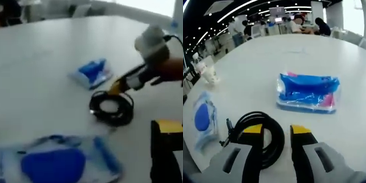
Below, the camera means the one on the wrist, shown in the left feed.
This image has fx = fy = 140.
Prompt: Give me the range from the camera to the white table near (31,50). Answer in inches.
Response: 22.3 inches

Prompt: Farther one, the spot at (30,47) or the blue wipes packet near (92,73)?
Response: the spot at (30,47)

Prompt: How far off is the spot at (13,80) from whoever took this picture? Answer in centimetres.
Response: 38.1 centimetres

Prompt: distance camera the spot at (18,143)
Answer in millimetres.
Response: 233 millimetres

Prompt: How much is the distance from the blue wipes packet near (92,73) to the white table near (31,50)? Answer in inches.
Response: 12.6 inches

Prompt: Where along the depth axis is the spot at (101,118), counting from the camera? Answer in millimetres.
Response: 321 millimetres

